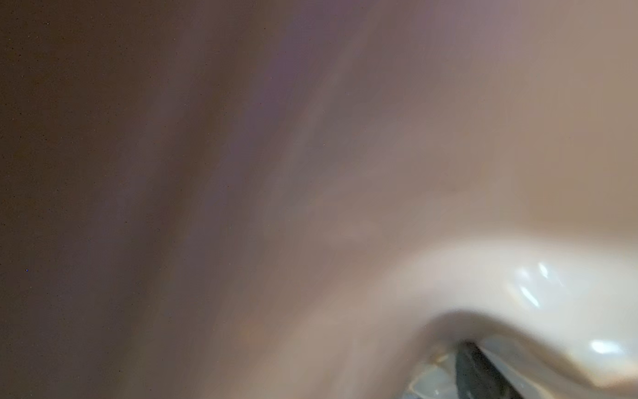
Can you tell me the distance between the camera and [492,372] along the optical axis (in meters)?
0.077

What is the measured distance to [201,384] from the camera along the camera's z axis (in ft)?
0.492

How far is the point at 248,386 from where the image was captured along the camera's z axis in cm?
12.3

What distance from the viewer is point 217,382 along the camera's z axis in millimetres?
142

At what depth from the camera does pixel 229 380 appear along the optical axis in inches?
3.24

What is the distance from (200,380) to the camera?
0.494 ft

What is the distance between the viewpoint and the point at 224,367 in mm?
141
